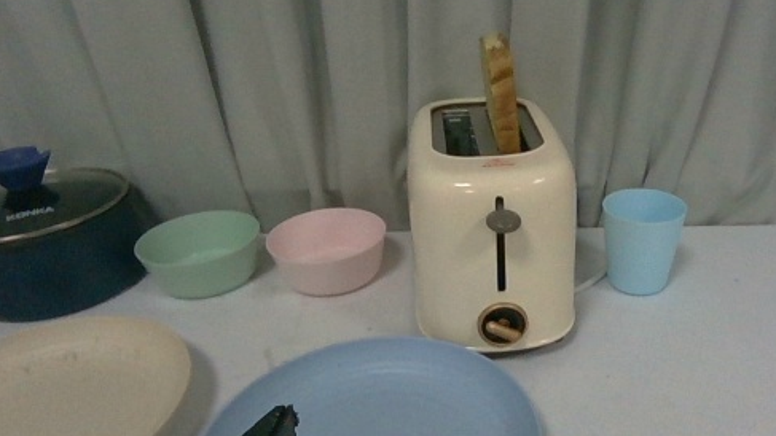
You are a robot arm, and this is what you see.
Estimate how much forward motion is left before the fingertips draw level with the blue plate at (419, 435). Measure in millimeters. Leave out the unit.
253
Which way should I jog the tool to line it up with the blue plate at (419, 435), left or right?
left
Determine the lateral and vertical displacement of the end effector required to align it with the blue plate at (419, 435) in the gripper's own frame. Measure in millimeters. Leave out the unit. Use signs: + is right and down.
(-51, 258)
